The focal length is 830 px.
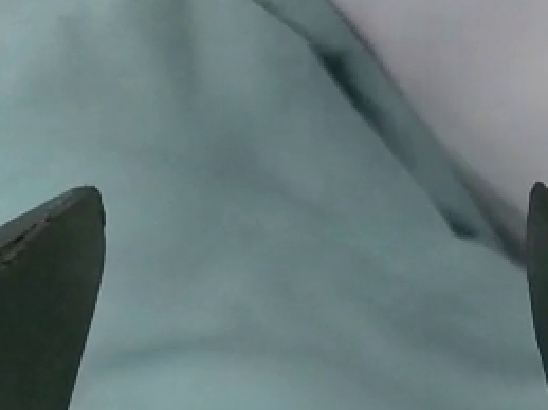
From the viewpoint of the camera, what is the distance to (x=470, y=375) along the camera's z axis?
0.267 meters

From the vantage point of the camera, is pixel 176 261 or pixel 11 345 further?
pixel 176 261

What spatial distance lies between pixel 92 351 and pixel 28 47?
3.77 inches

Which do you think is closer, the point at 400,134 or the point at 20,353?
the point at 20,353

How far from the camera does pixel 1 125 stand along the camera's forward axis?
0.262 meters

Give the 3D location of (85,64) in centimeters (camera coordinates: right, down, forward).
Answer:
(-6.0, -4.5, 26.6)

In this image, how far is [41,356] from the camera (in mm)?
126

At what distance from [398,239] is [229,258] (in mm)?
53

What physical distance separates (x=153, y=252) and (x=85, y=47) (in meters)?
0.068

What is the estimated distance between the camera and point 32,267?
12.1 centimetres

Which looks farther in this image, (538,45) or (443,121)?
(443,121)

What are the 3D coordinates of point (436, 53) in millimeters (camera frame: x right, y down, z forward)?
(41, -38, 206)

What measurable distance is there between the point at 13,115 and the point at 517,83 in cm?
15.5

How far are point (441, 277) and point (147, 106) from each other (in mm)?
107

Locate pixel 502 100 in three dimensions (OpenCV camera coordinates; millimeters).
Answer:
(57, -26, 203)

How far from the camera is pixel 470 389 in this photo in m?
0.269

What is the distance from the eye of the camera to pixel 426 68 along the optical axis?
8.50 inches

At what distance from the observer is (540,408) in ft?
0.894

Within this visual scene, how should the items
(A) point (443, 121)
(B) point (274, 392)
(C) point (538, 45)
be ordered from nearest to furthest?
(C) point (538, 45)
(A) point (443, 121)
(B) point (274, 392)

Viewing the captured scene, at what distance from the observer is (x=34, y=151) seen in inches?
10.35

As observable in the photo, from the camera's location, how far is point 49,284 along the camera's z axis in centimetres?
12.8

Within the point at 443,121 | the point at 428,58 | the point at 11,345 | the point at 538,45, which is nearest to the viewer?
the point at 11,345

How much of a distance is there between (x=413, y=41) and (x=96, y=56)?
0.357ft
